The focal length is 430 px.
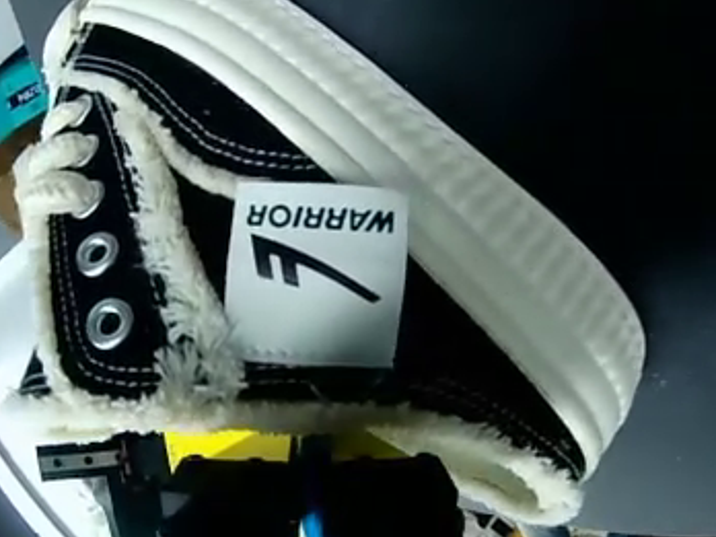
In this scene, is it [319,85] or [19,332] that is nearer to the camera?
[319,85]

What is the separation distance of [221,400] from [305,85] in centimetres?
7.3

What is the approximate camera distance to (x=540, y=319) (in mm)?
88

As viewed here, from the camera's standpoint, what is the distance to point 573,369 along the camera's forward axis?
0.086 meters

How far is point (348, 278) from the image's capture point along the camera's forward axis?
0.084m

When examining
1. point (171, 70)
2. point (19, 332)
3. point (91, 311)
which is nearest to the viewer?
point (91, 311)

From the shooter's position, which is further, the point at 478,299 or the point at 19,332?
the point at 19,332

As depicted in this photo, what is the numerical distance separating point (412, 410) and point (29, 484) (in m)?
3.655

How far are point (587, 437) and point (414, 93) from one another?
9.2cm

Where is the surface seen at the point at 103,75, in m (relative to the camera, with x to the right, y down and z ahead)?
(-0.073, -0.057, 0.102)

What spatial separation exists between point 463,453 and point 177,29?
0.127m

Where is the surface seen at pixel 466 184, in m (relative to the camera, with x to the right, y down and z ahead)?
(0.025, -0.019, 0.095)

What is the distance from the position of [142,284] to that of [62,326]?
0.81 inches

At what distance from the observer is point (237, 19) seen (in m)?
0.099

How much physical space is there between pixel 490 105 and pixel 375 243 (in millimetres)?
42

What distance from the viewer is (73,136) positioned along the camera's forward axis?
10.0cm

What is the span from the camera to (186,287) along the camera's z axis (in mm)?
83

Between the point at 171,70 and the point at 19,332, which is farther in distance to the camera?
the point at 19,332

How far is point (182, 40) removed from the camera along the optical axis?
97mm

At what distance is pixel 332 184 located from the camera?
0.298 ft

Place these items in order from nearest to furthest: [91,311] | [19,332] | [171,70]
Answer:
[91,311] < [171,70] < [19,332]

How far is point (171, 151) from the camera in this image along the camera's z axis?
3.73 inches

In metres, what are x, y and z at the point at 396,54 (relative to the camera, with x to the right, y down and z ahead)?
(0.010, -0.052, 0.096)
